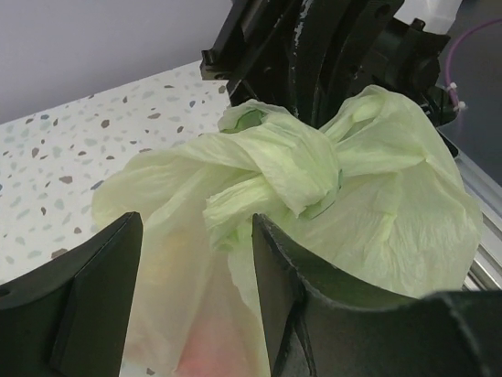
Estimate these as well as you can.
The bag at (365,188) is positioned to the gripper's right.
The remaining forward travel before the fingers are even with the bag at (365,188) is 43 mm.
